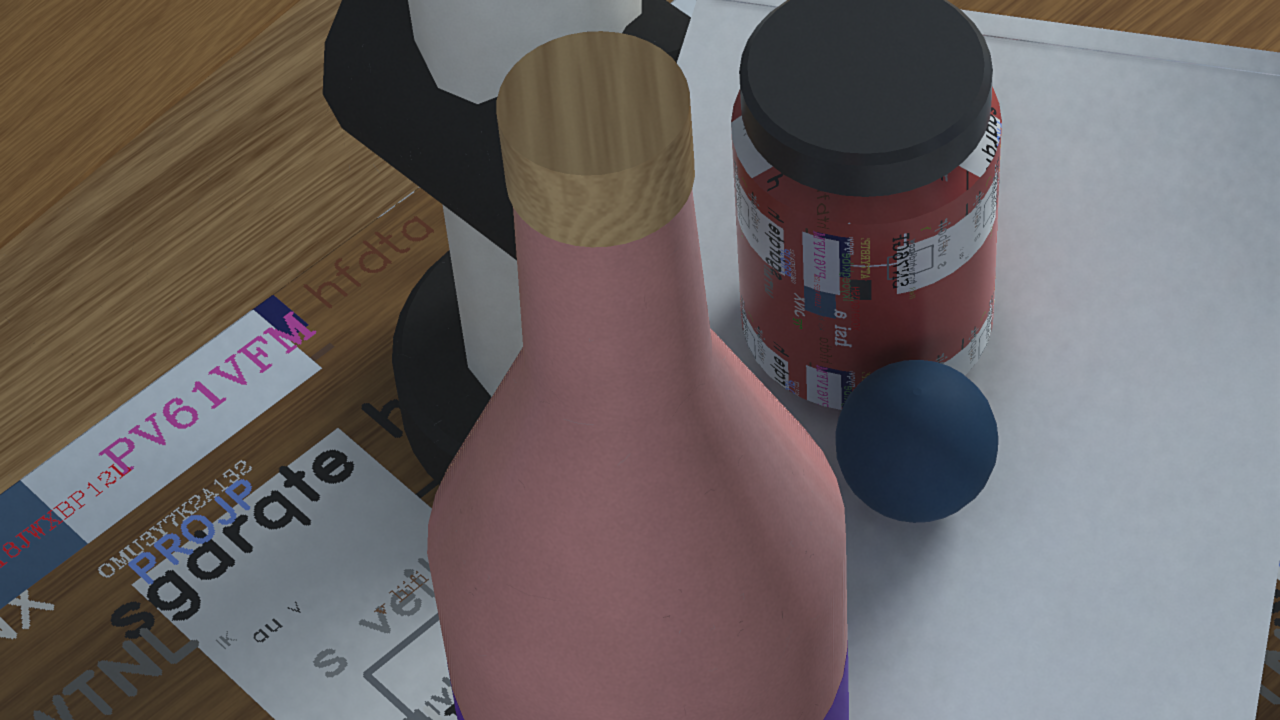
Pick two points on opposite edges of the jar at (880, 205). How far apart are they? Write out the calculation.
Physical size: about 6.3 cm
Opposite edges: (735, 205), (997, 205)
Size in the image = 997 - 735 = 262 px
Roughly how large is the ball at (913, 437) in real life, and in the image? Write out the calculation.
Physical size: about 3.9 cm
Opposite edges: (859, 383), (973, 498)
Size in the image = sqrt((973 - 859)^2 + (498 - 383)^2) = 162 px
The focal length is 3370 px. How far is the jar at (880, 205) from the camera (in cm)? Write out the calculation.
Distance from the camera = focal length * physical size / size in the image = 3370 * 6.3 / 262 = 81.0 cm
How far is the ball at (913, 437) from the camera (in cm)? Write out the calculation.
Distance from the camera = focal length * physical size / size in the image = 3370 * 3.9 / 162 = 81.1 cm
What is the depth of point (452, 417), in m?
1.188
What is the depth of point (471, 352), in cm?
118.8
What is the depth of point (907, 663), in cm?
80.9
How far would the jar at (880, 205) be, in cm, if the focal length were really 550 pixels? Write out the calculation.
Distance from the camera = focal length * physical size / size in the image = 550 * 6.3 / 262 = 13.2 cm
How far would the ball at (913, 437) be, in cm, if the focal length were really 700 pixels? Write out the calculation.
Distance from the camera = focal length * physical size / size in the image = 700 * 3.9 / 162 = 16.9 cm
